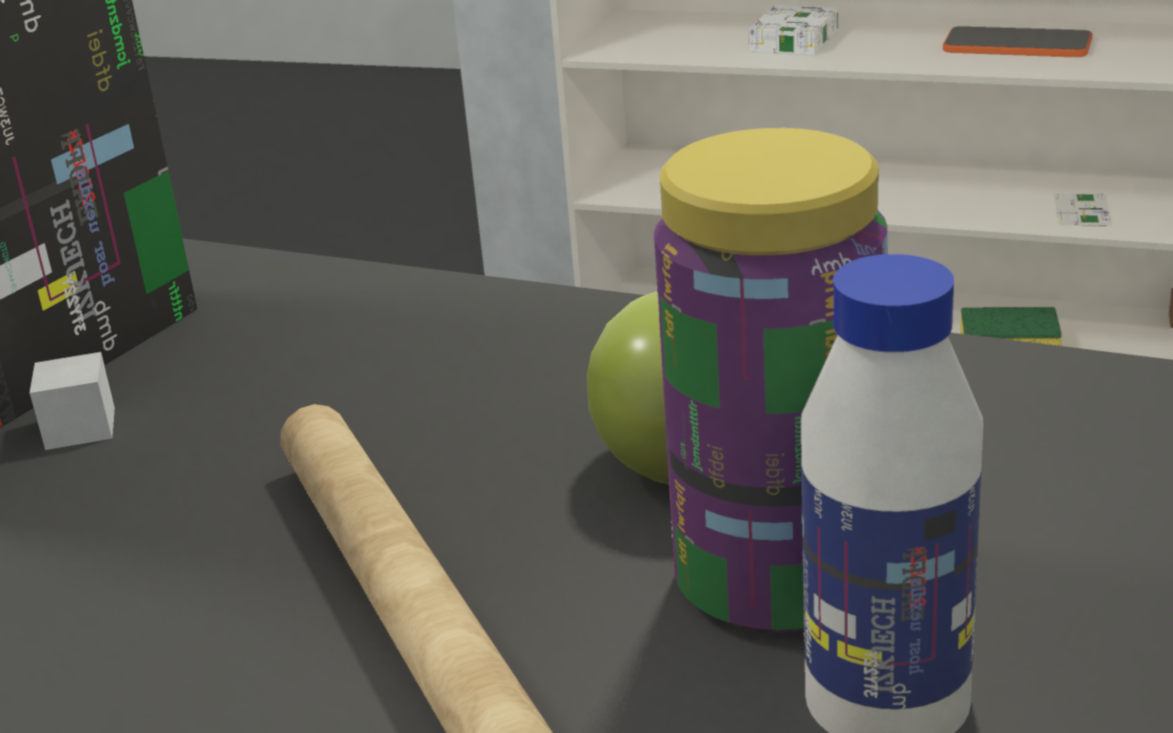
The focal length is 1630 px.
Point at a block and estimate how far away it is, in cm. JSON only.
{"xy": [72, 400], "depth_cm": 63.4}
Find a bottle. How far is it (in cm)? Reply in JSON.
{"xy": [891, 507], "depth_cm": 41.7}
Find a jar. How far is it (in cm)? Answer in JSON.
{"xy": [750, 350], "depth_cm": 45.3}
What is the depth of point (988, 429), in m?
0.60
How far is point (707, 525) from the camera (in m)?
0.49
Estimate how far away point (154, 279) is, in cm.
71.7
